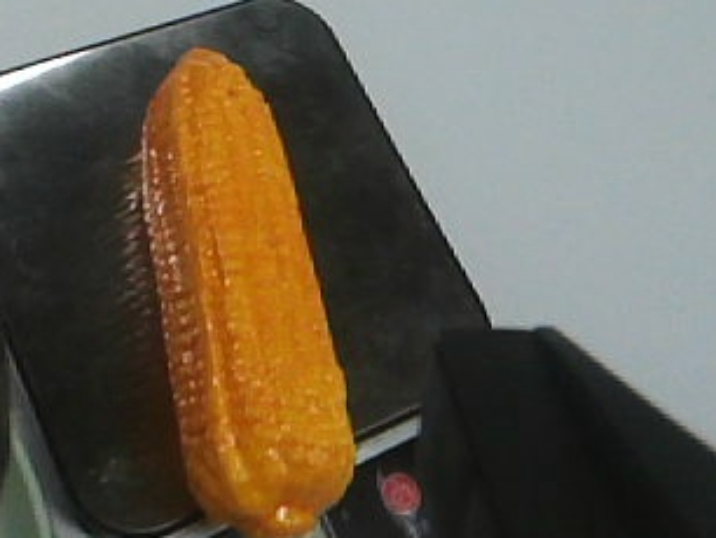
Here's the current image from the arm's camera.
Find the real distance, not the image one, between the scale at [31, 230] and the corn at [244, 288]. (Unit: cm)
6.9 centimeters.
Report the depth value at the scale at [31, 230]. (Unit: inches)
12.3 inches.
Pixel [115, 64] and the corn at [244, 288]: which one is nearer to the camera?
The corn at [244, 288].
